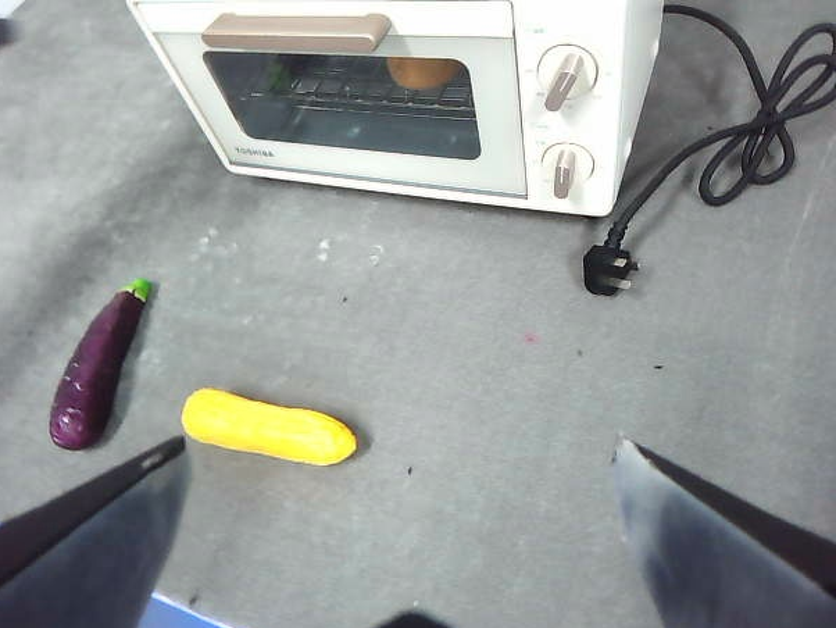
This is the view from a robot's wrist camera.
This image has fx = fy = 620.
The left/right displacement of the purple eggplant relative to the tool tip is 240 millimetres to the left.
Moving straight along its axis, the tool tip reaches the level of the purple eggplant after 318 millimetres.
